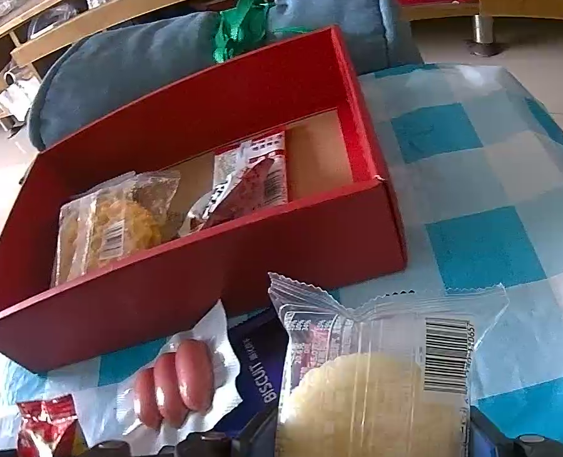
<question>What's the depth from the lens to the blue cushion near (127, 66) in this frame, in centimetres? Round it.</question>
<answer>Relative to the camera, the blue cushion near (127, 66) sits at a depth of 41 centimetres.</answer>
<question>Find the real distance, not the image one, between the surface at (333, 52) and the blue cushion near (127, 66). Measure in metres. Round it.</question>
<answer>The surface at (333, 52) and the blue cushion near (127, 66) sit about 0.20 metres from each other.</answer>
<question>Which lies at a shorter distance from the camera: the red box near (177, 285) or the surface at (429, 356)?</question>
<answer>In the comparison between the red box near (177, 285) and the surface at (429, 356), the closer to the camera is the surface at (429, 356).</answer>
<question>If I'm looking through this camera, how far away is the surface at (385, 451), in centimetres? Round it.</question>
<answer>The surface at (385, 451) appears at a camera distance of 11 centimetres.</answer>
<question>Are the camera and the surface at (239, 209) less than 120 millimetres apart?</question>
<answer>nope</answer>
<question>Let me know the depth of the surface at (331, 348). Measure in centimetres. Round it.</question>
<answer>From where the picture was taken, the surface at (331, 348) is about 13 centimetres away.</answer>
